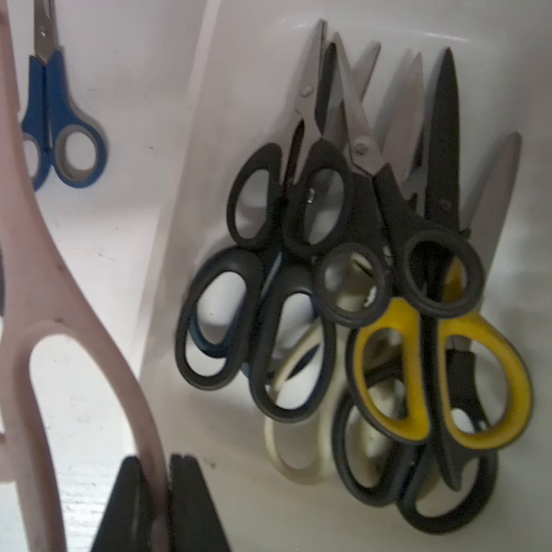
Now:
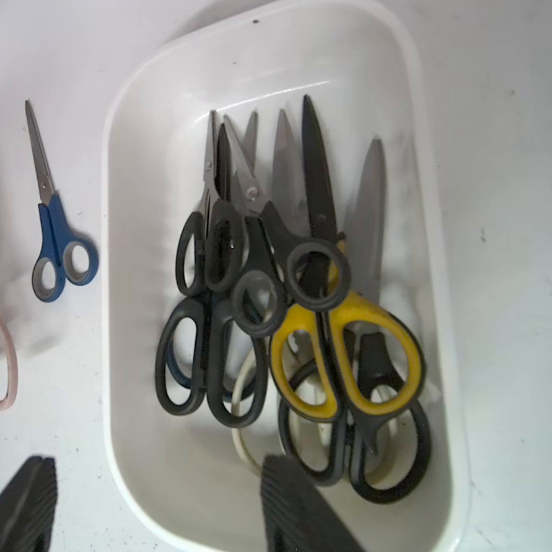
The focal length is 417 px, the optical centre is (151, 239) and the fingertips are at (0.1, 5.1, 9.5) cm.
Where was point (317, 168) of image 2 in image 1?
[448, 144]
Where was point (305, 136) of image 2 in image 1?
[437, 99]
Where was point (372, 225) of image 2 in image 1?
[490, 230]
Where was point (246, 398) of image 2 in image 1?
[296, 387]
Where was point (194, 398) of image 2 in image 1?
[229, 372]
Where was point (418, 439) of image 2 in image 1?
[479, 471]
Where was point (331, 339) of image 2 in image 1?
[435, 351]
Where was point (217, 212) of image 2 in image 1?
[317, 155]
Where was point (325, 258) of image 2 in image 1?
[441, 255]
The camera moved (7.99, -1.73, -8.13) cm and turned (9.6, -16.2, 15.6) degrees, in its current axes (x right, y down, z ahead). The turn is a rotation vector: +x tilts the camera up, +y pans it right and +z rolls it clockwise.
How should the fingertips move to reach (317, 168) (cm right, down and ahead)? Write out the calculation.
Match in image 1: (448, 144)
Lens distortion: small
Without the rotation = (448, 144) rotated by (-9.6, 16.2, -15.6) degrees = (613, 87)
Shift in x = 613 - 317 = 296 px
Pixels from centre = 613 - 151 = 462 px
Depth = (focal length * move right - pixels from centre * move ahead) / shift = (417 * 7.99 - 462 * (-8.13)) / 296 = (3331.83 - (-3756.06)) / 296 = 7087.89 / 296 = 23.9 cm
Right of the camera ≈ 9.6 cm
Down from the camera ≈ -3.8 cm
From the fingertips = (right, down, depth) - fingertips = (9.6, -3.8, 23.9) - (0.1, 5.1, 9.5) = (9.5, -8.9, 14.4) cm
Between the fingers? no
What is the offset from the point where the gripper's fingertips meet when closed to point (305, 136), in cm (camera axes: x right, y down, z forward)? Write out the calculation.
Match in image 1: (437, 99)
Lens distortion: small
Without the rotation = (437, 99) rotated by (-9.6, 16.2, -15.6) degrees = (572, 45)
Shift in x = 572 - 305 = 267 px
Pixels from centre = 572 - 151 = 421 px
Depth = (focal length * move right - pixels from centre * move ahead) / shift = (417 * 7.99 - 421 * (-8.13)) / 267 = (3331.83 - (-3422.73)) / 267 = 6754.56 / 267 = 25.3 cm
Right of the camera ≈ 9.3 cm
Down from the camera ≈ -5.8 cm
From the fingertips = (right, down, depth) - fingertips = (9.3, -5.8, 25.3) - (0.1, 5.1, 9.5) = (9.2, -10.9, 15.8) cm
Between the fingers? no
